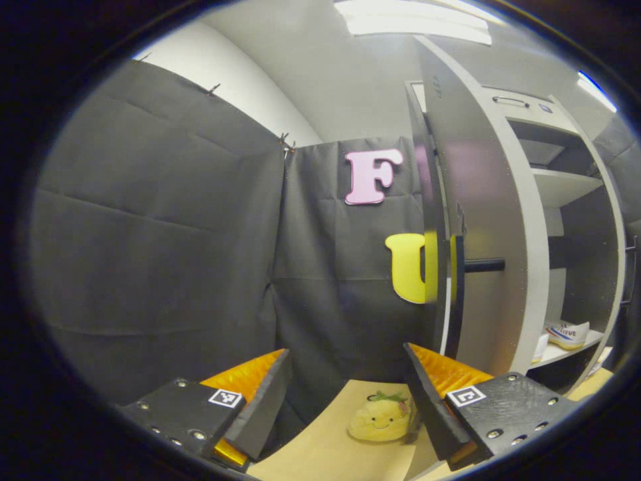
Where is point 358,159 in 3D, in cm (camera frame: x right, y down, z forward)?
(19.6, -49.7, 106.9)

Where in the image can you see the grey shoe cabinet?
[570, 180]

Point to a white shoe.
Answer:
(567, 333)

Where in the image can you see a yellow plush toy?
[380,417]

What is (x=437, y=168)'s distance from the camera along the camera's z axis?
14.08 inches

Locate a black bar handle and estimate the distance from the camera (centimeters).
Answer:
(483, 265), 12.3 centimeters

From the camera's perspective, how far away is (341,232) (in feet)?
3.276

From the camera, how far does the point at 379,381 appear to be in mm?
822

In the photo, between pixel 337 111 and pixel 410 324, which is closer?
pixel 410 324

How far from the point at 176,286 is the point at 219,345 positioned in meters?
0.311

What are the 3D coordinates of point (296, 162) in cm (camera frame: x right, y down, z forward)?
(-15.0, -51.7, 117.4)

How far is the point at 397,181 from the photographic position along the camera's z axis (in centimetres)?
97.1

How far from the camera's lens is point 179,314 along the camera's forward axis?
0.562 metres

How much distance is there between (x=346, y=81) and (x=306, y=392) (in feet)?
10.297

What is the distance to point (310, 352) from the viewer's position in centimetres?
92.0

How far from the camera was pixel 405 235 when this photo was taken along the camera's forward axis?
89.4 cm

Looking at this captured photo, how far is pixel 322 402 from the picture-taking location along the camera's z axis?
87.8cm

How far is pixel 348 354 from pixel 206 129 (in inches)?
51.13

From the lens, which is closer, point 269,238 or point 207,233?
point 207,233

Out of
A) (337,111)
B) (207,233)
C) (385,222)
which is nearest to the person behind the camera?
(207,233)

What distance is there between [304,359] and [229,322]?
0.454 m

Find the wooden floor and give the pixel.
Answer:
(327, 454)
